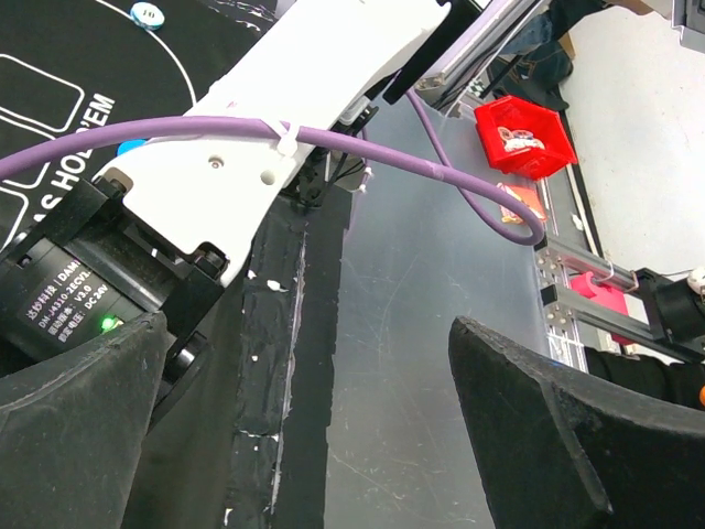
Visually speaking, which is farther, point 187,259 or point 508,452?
point 187,259

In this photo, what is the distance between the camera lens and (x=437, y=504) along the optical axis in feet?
1.775

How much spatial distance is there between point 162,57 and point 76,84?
125mm

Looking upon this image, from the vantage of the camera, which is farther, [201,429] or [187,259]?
[201,429]

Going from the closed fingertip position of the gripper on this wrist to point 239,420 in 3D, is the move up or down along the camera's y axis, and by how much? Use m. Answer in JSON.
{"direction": "down", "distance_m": 0.134}

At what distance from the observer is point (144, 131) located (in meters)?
0.175

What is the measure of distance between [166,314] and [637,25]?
349.7 cm

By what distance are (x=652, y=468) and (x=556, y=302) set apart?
80.1 cm

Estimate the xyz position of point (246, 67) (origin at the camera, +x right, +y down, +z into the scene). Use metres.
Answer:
(-0.045, -0.083, 0.197)

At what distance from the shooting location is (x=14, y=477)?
0.071 meters

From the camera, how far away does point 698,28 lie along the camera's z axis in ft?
2.098

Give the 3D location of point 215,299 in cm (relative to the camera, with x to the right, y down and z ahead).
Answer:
(-5.2, 1.3, 17.7)

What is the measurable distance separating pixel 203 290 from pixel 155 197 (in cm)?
3.9

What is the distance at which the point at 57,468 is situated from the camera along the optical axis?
0.083m

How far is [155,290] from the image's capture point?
17.3cm

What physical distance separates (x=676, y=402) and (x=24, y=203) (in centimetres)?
108.7

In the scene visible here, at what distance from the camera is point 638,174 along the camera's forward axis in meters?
2.557

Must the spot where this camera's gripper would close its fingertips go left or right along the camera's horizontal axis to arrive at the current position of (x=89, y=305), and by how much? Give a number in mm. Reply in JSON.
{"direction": "left", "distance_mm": 78}

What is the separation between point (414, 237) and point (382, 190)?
85 millimetres

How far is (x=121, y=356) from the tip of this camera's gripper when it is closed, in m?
0.055

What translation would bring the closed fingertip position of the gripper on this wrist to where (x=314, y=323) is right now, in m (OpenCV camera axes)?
(-0.030, 0.049, 0.405)

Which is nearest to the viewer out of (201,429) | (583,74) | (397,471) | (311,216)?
(201,429)

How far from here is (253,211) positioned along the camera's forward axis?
0.186 metres

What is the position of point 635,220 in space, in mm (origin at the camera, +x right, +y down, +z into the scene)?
(1404, -217, 2485)

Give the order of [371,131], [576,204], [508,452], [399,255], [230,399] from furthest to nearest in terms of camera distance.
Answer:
[576,204] > [371,131] > [399,255] > [230,399] > [508,452]

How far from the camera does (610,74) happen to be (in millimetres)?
2941

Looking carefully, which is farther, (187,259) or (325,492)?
(325,492)
